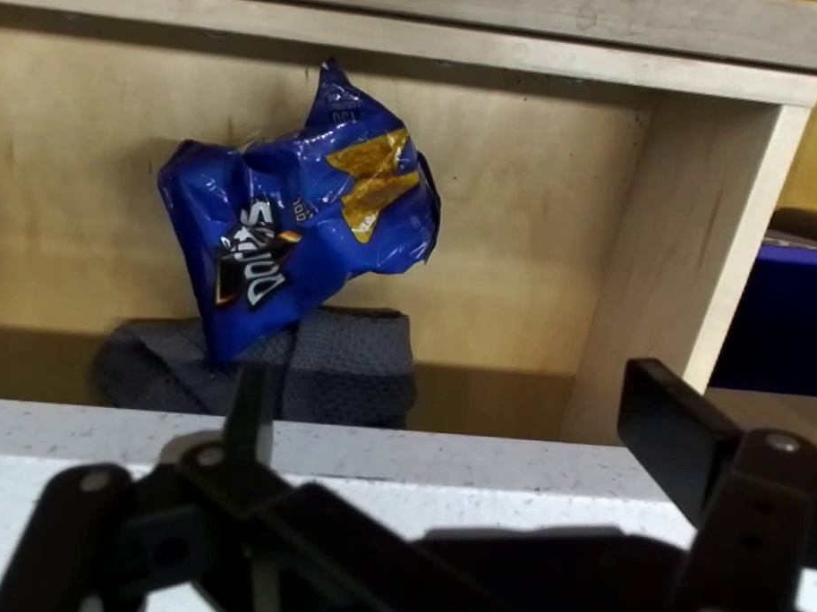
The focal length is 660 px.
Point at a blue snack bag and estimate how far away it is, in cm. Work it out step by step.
Location: (304, 211)
Edge pixels: (185, 261), (412, 141)
Apparent size = √((412 − 185)² + (261 − 141)²) = 257 px
Real size ≈ 11.5 cm
Depth = focal length × real size ÷ apparent size = 660 × 11.5 ÷ 257 = 29.5 cm
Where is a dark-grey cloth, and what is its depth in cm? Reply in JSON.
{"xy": [336, 359], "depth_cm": 34.3}
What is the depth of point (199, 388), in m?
0.331
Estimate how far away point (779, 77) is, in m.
0.242
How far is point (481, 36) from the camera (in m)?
0.234
